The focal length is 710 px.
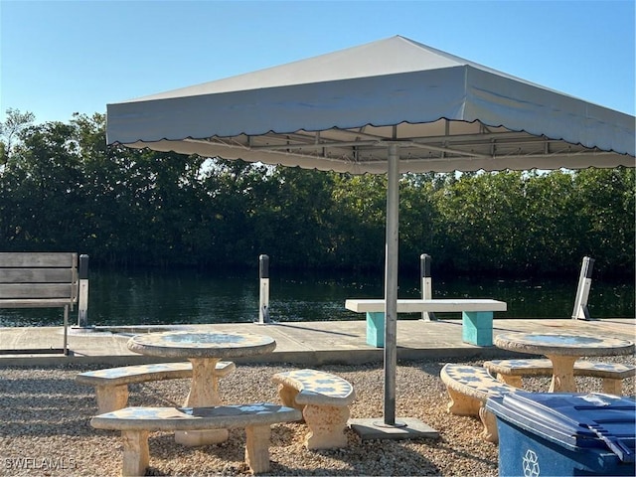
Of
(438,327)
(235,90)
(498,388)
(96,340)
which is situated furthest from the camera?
(438,327)

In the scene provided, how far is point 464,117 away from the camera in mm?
3170

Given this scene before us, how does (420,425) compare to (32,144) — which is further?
(32,144)

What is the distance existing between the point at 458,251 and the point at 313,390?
108ft

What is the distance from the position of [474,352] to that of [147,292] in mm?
18038

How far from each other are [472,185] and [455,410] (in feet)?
103

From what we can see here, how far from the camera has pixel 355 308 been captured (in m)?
7.48

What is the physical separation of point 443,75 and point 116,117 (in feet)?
5.98

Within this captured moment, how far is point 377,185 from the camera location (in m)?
37.0

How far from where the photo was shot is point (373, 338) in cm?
756

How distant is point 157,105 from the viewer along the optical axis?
12.6 ft

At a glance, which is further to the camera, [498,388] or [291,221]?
[291,221]

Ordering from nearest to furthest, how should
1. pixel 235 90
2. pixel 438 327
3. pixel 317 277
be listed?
pixel 235 90 → pixel 438 327 → pixel 317 277

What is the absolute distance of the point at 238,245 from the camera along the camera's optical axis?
38.1m

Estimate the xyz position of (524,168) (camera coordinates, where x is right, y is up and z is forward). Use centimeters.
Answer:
(180, 61, 615)

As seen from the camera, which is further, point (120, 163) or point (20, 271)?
point (120, 163)

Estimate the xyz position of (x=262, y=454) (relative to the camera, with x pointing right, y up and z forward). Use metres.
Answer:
(-0.30, -1.16, 3.79)

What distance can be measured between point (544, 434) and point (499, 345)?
6.65ft

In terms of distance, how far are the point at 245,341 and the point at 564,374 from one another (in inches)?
86.7

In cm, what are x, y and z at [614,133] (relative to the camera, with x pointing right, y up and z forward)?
(163, 58, 389)

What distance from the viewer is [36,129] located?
35531 millimetres

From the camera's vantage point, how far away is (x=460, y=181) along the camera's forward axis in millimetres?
36406

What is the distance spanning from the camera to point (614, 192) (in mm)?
34406
